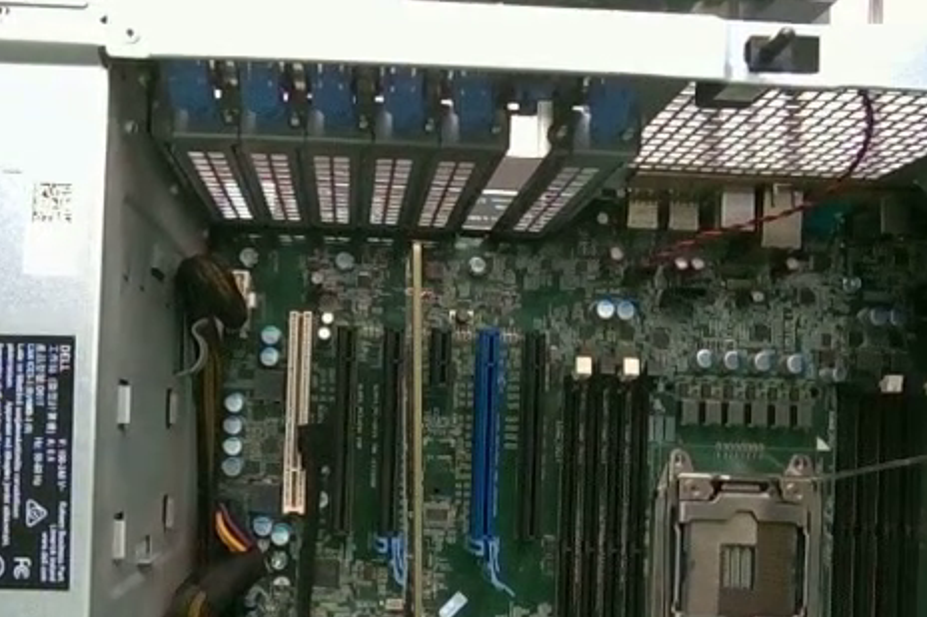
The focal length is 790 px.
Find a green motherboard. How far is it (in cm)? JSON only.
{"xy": [622, 352], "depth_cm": 35.1}
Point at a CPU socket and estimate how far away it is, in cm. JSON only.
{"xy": [738, 538], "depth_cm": 34.9}
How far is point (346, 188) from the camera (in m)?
0.289
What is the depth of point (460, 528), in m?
0.349
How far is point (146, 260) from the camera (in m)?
0.247
